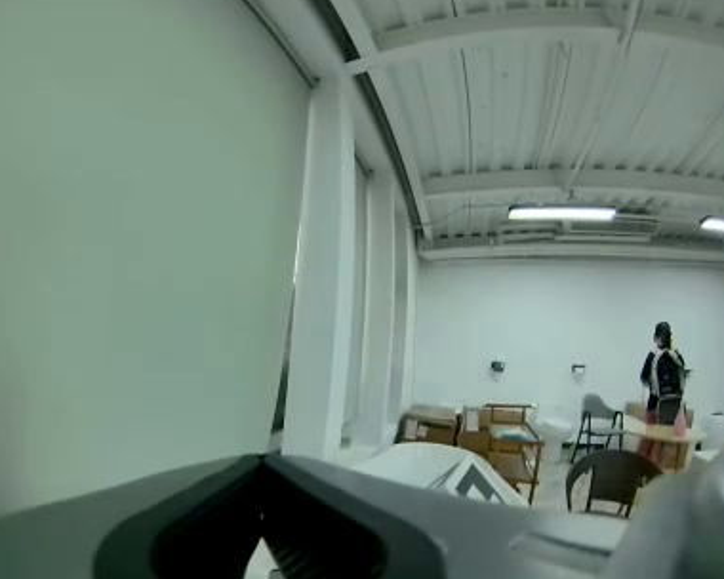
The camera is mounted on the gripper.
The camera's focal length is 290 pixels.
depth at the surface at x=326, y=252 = 128 cm
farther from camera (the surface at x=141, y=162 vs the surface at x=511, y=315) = the surface at x=511, y=315
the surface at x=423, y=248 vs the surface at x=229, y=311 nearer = the surface at x=229, y=311
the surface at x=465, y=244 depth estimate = 427 cm
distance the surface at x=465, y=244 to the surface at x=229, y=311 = 398 cm
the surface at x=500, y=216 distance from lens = 386 cm
